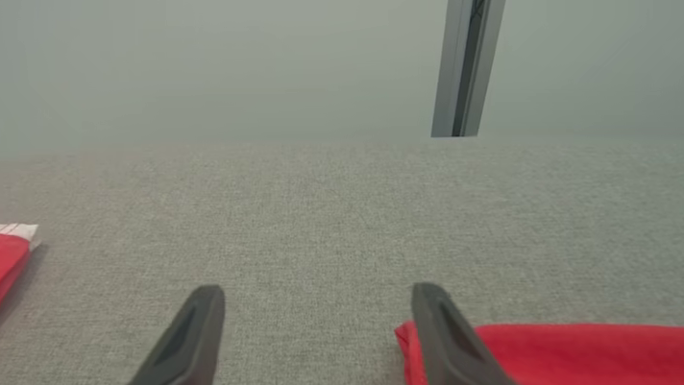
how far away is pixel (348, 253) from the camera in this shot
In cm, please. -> Around 25 centimeters
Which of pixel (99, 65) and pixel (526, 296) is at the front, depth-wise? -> Pixel (526, 296)
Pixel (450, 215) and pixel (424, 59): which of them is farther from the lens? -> Pixel (424, 59)
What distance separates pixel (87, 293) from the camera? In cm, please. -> Around 22 centimeters
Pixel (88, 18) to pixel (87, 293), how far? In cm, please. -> Around 53 centimeters
